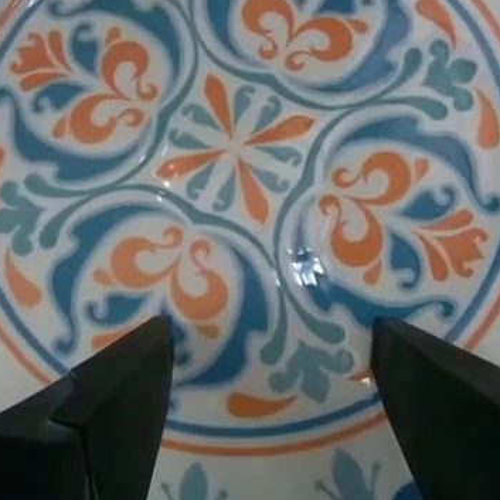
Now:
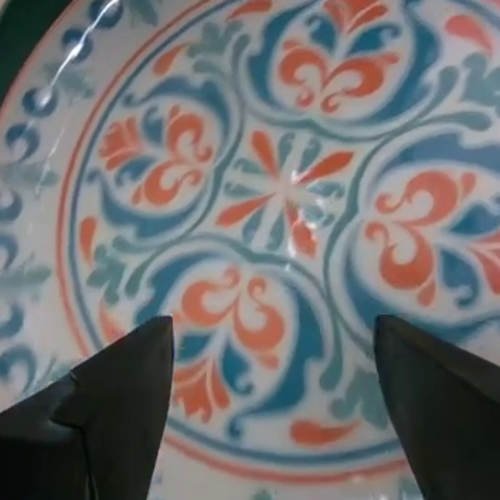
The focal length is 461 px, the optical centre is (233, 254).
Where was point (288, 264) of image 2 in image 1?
[236, 228]
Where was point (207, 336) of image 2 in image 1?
[140, 299]
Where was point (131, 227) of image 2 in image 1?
[50, 165]
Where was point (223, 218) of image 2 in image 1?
[166, 169]
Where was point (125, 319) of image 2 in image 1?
[39, 273]
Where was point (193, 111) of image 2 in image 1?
[136, 39]
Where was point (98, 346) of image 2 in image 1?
[3, 303]
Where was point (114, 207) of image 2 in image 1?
[28, 137]
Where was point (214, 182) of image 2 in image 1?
[158, 126]
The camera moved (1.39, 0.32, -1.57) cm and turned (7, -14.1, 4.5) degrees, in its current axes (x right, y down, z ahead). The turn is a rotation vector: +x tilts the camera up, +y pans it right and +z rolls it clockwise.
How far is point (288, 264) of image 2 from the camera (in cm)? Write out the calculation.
Match in image 1: (236, 228)
Lens distortion: small
Corrected for the turn = (236, 228) rotated by (-7, 14.1, -4.5) degrees = (352, 280)
Disparity in x = 352 - 288 = 64 px
Pixels from centre = 352 - 233 = 119 px
Depth = (focal length * move right - pixels from centre * move ahead) / disparity = (461 * 1.39 - 119 * (-1.57)) / 64 = (640.79 - (-186.83)) / 64 = 827.62 / 64 = 12.9 cm
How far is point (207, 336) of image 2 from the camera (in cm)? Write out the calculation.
Match in image 1: (140, 299)
Lens distortion: small
Corrected for the turn = (140, 299) rotated by (-7, 14.1, -4.5) degrees = (260, 358)
Disparity in x = 260 - 207 = 53 px
Pixels from centre = 260 - 233 = 27 px
Depth = (focal length * move right - pixels from centre * move ahead) / disparity = (461 * 1.39 - 27 * (-1.57)) / 53 = (640.79 - (-42.39)) / 53 = 683.18 / 53 = 12.9 cm
